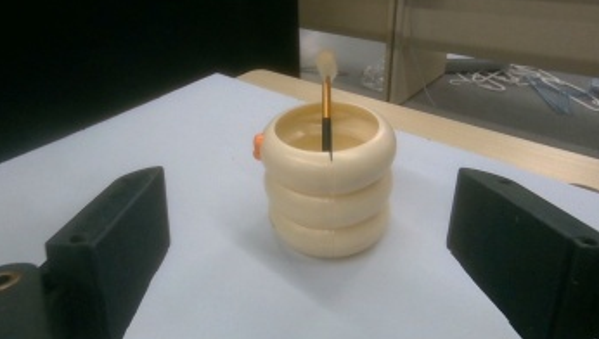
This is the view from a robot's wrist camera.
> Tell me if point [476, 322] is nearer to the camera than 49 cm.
yes
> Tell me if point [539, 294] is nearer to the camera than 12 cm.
yes
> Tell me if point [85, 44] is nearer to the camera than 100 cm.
yes
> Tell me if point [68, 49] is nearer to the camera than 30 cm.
no
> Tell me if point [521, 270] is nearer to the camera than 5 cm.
no
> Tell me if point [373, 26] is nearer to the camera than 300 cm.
yes
